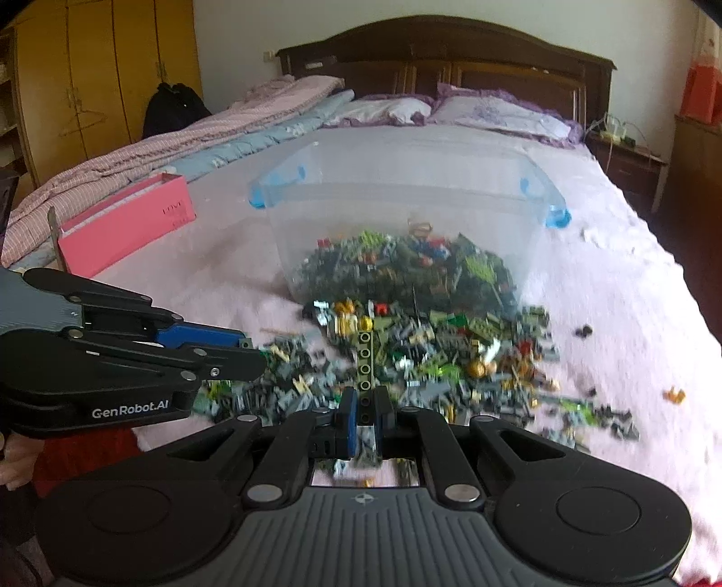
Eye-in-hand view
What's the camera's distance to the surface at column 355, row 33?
153.6 centimeters
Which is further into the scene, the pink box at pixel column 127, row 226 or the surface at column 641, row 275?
the pink box at pixel column 127, row 226
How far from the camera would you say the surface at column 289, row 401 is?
25.3 centimeters
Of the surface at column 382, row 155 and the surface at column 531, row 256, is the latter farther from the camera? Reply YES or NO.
NO
